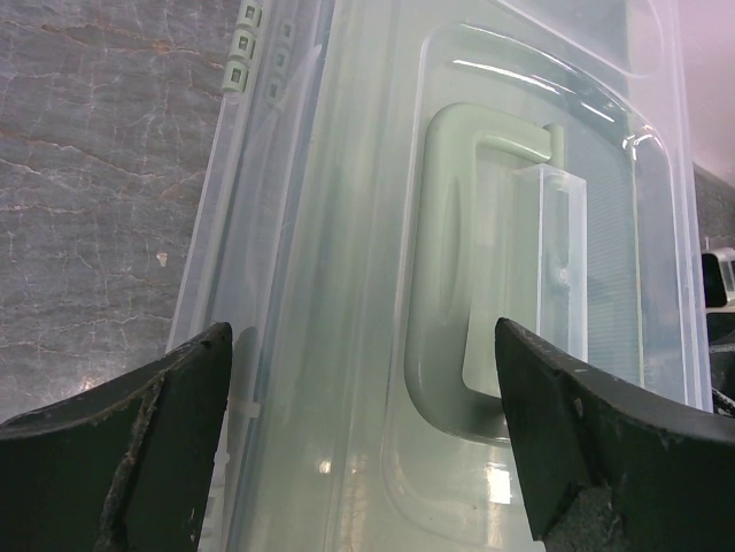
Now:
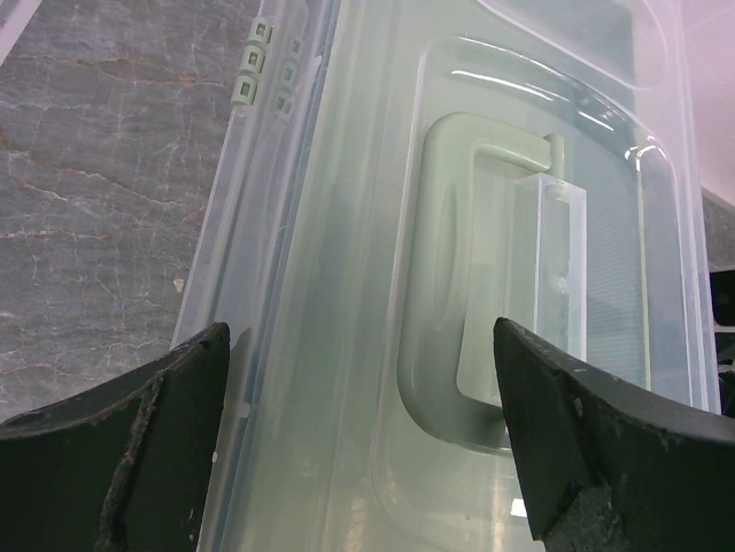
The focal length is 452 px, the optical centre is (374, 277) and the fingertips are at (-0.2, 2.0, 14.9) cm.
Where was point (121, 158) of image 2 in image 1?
[95, 129]
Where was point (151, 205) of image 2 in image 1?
[129, 178]
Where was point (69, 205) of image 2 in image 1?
[43, 179]
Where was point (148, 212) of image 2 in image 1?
[127, 185]
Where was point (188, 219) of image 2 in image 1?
[169, 191]
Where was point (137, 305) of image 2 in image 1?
[120, 280]
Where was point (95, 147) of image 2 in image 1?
[67, 118]
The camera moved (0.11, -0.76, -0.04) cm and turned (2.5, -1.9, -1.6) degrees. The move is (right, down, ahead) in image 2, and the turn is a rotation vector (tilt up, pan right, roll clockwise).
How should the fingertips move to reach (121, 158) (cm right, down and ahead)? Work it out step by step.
Same point in image 1: (95, 129)
Lens distortion: small
With the camera's turn undone = (95, 129) rotated by (-2.5, 1.9, 1.6) degrees = (123, 146)
Shift in y = 146 - 158 = -12 px
Pixels from centre = 146 - 277 = -131 px
Depth = (focal length · move down - pixels from centre · move ahead) / shift = (452 · (-0.76) - (-131) · (-0.04)) / (-12) = (-343.52 - 5.24) / (-12) = -348.76 / (-12) = 29.1 cm
Right of the camera ≈ -16.5 cm
Down from the camera ≈ -7.8 cm
Offset = (right, down, depth) - fingertips = (-16.5, -7.8, 29.1) - (-0.2, 2.0, 14.9) = (-16.3, -9.8, 14.2) cm
Between the fingers? no
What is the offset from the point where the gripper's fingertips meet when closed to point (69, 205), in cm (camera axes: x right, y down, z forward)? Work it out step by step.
Same point in image 1: (43, 179)
Lens distortion: small
With the camera's turn undone = (43, 179) rotated by (-2.5, 1.9, 1.6) degrees = (71, 193)
Shift in y = 193 - 205 = -12 px
Pixels from centre = 193 - 277 = -84 px
Depth = (focal length · move down - pixels from centre · move ahead) / shift = (452 · (-0.76) - (-84) · (-0.04)) / (-12) = (-343.52 - 3.36) / (-12) = -346.88 / (-12) = 28.9 cm
Right of the camera ≈ -19.8 cm
Down from the camera ≈ -4.7 cm
Offset = (right, down, depth) - fingertips = (-19.8, -4.7, 28.9) - (-0.2, 2.0, 14.9) = (-19.6, -6.7, 14.0) cm
Between the fingers? no
